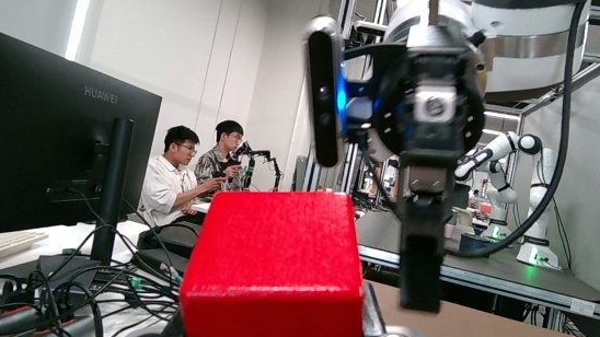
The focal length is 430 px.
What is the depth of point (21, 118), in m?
0.695
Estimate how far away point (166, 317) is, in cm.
75.0
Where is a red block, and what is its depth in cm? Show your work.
Pixel: (272, 290)
Edges: (181, 297), (361, 297)
Size in the image = 361 - 181 = 180 px
Real size ~ 4.7 cm
Depth = focal length * real size / size in the image = 430 * 4.7 / 180 = 11.2 cm
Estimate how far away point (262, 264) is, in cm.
11.8
